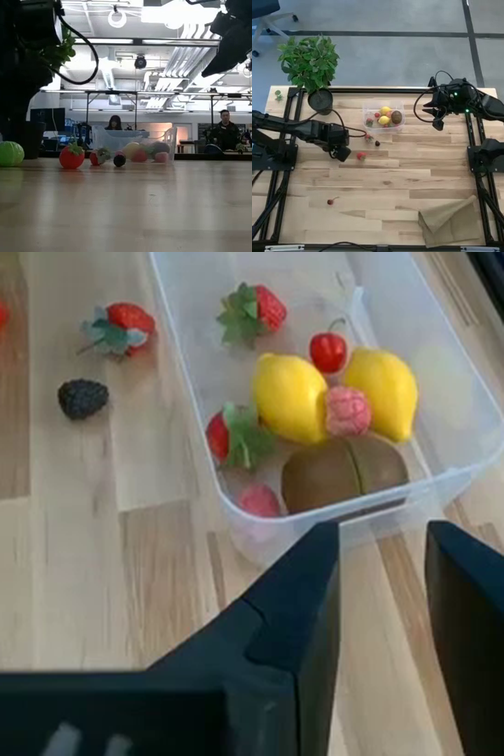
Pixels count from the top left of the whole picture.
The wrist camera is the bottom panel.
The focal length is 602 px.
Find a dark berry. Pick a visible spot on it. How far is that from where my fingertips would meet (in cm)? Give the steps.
Where the fingertips would meet: at (390, 548), depth ≈ 10.9 cm
Dark berry: at (80, 396), depth ≈ 33.5 cm
Ahead = object depth − fingertip depth = 33.5 − 10.9 = 22.6 cm
Right of the fingertips ≈ -15.2 cm
Down from the fingertips ≈ -4.6 cm
Straight-line distance = √(ahead² + right² + down²) = √(22.6² + (-15.2)² + (-4.6)²) = 27.6 cm
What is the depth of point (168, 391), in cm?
36.3
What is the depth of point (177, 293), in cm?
39.4
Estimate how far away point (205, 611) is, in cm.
30.0
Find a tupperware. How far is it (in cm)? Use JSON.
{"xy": [458, 426], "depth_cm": 34.0}
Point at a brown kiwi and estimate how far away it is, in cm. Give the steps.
Location: (342, 472)
Edge pixels: (282, 485), (399, 453)
Size in the image = √((399 − 282)² + (485 − 453)²) = 121 px
Physical size ≈ 6.4 cm
Distance = focal length × physical size / size in the image = 602 × 6.4 / 121 = 31.8 cm
